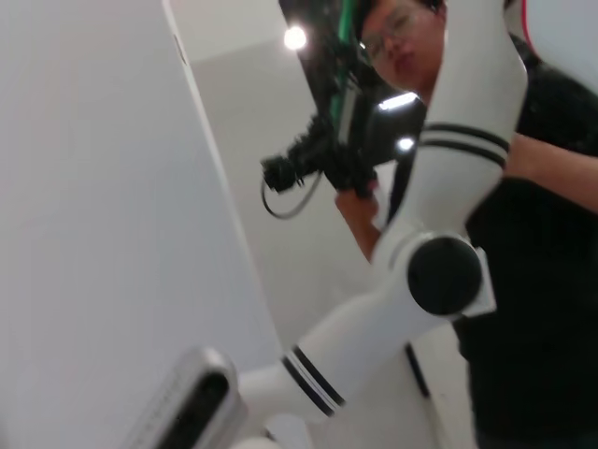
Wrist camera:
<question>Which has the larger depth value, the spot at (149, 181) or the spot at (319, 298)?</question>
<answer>The spot at (319, 298).</answer>
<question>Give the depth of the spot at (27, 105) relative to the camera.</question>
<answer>About 83.4 centimeters.</answer>
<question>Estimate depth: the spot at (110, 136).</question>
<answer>About 83.5 centimeters.</answer>
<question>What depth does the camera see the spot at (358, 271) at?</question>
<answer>About 192.8 centimeters.</answer>
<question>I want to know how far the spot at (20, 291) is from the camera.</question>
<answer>About 79.0 centimeters.</answer>
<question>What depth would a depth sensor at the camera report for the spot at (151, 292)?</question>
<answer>About 79.8 centimeters.</answer>
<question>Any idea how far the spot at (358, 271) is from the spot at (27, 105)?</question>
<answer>About 129.4 centimeters.</answer>
